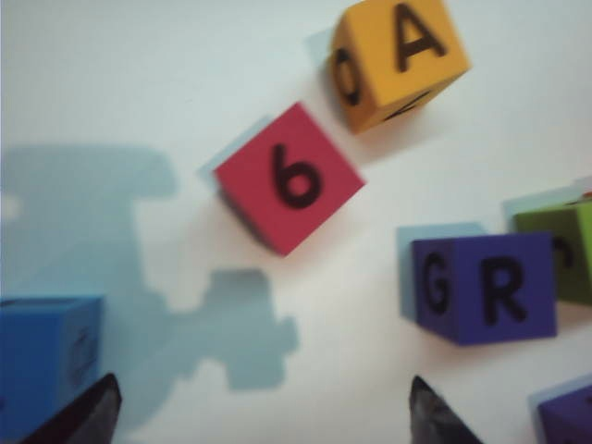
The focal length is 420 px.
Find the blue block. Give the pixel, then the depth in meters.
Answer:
(47,356), 0.170 meters

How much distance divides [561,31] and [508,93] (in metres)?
0.057

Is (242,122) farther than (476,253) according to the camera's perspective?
Yes

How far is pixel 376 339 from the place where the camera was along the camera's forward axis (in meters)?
0.243

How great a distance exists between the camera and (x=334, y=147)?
193 mm

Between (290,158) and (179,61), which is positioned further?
(179,61)

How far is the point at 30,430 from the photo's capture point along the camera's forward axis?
0.550ft

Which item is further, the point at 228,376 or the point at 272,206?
the point at 228,376

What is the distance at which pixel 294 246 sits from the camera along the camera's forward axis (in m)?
0.188

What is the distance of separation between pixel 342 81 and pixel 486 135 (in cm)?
9.8

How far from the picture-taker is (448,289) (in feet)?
0.674

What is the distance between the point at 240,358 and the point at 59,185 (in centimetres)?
13.4

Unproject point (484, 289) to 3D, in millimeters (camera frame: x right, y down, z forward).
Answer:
(85, 31, 199)

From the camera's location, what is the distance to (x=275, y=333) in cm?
23.5

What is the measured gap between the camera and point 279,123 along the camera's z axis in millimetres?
191

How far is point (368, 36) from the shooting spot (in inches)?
7.82

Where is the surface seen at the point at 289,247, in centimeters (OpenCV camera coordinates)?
(-0.6, 1.1, 18.8)

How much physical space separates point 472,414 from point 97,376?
21.0 cm
